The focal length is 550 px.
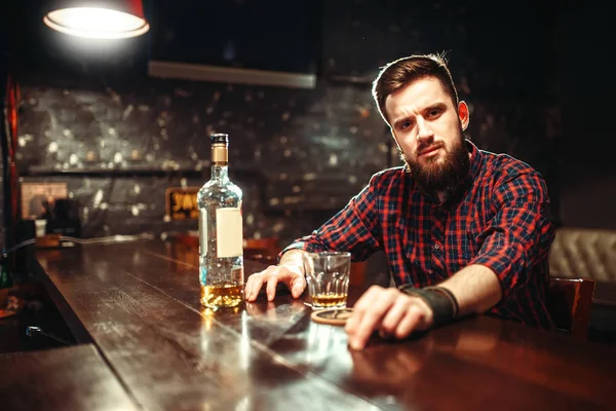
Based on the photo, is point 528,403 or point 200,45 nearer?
point 528,403

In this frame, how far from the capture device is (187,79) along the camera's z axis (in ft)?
11.5

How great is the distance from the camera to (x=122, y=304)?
1220mm

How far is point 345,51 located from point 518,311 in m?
2.89

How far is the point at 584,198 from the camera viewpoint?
475 centimetres

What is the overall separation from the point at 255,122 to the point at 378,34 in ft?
4.04

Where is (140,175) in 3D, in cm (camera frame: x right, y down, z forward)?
(-104, -19, 340)

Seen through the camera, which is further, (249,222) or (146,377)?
(249,222)

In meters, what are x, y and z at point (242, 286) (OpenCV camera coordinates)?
(-0.15, 0.18, 1.23)

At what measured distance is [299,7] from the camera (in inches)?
152

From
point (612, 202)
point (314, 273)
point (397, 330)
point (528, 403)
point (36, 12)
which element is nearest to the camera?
point (528, 403)

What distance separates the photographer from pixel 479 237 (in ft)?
4.58

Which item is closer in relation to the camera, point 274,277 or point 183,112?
point 274,277

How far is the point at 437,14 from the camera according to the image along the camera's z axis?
4414mm

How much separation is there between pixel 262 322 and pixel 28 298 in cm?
177

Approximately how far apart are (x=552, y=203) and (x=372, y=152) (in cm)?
193

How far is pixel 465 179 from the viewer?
1636 millimetres

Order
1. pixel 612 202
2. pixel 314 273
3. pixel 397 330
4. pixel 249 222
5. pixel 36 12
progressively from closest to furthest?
1. pixel 397 330
2. pixel 314 273
3. pixel 36 12
4. pixel 249 222
5. pixel 612 202

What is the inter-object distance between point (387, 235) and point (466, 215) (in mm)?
302

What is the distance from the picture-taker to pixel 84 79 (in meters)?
3.22

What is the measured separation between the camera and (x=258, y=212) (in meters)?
3.76

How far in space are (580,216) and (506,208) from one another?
12.7 feet

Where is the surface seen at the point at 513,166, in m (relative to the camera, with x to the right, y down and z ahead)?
(0.58, -0.11, 1.54)
